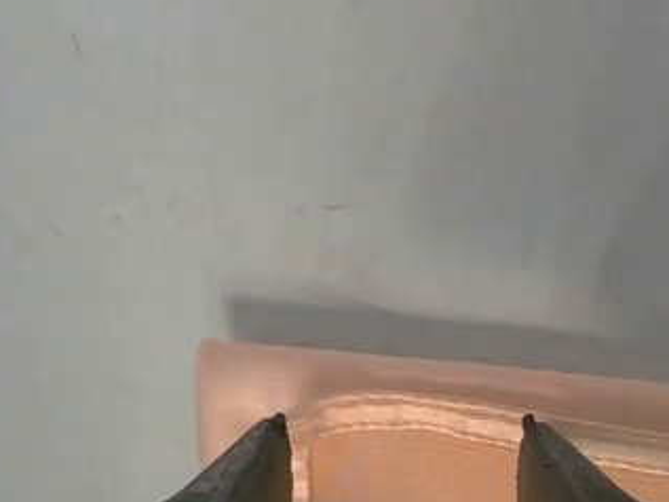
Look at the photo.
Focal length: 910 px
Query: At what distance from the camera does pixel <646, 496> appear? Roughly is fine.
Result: 15 centimeters.
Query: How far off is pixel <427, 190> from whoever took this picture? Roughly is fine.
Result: 17 centimeters.
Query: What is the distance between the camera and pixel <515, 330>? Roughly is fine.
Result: 16 centimeters.
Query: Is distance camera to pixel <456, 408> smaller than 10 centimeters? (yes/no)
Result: No.
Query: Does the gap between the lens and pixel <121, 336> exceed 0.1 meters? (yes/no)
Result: Yes.
